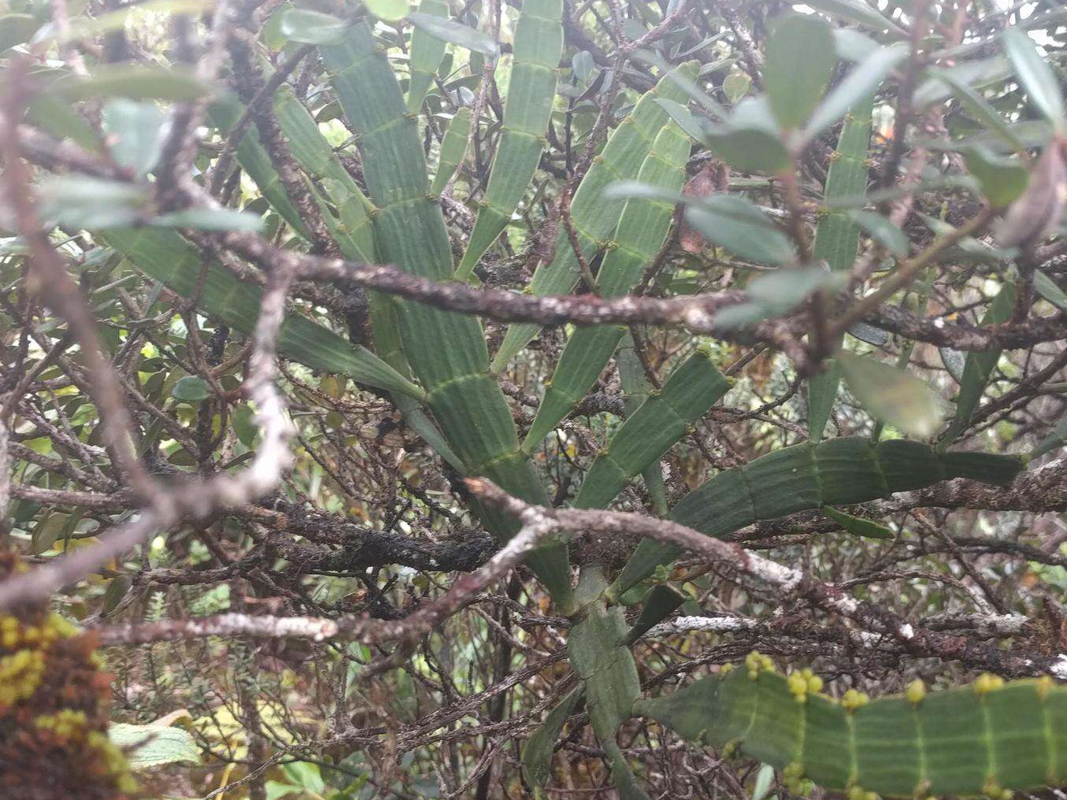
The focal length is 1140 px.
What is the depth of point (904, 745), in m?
0.38
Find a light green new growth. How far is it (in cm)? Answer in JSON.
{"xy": [907, 732], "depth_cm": 37.9}
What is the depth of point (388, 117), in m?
0.46
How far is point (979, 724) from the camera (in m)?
0.37
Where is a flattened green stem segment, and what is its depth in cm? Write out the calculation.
Location: (431, 327)
Edges: (349, 32), (561, 603)
Apparent span = √((561 - 349)² + (603 - 32)²) = 609 px
True span ≈ 25.3 cm
Depth = focal length · true span / apparent span = 1140 · 25.3 / 609 = 47.4 cm
